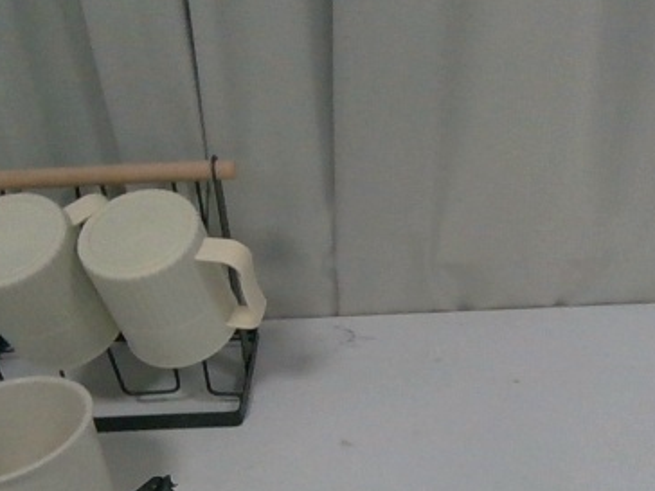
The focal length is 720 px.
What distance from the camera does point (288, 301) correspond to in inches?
25.36

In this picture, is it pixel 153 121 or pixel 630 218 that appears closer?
pixel 153 121

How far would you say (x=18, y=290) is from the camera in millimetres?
433

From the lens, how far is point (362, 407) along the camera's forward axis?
52.9cm

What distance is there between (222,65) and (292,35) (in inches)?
2.12

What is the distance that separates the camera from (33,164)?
555 mm

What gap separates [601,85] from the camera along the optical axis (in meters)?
0.531

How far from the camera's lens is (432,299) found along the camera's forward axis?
2.109ft

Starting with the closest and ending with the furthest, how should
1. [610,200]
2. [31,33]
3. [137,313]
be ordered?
[137,313], [31,33], [610,200]

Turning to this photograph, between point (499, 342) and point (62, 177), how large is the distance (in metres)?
0.365

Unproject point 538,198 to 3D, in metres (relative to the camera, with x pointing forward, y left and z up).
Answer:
(0.582, -0.173, 0.038)

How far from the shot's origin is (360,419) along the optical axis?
516 millimetres

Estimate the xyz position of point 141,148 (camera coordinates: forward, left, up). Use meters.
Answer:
(0.554, 0.137, 0.071)

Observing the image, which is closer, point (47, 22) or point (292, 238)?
point (47, 22)

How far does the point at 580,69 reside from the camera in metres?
0.526

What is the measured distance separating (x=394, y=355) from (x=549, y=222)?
0.171m

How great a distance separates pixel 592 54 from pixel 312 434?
1.118 ft

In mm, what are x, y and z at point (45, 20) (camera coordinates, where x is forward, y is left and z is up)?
(516, 190, 151)

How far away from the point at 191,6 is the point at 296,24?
71 millimetres

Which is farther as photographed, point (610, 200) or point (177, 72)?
point (610, 200)

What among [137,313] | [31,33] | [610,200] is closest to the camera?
[137,313]

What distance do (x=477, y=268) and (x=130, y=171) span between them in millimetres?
298

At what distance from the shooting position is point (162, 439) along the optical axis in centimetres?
51.1
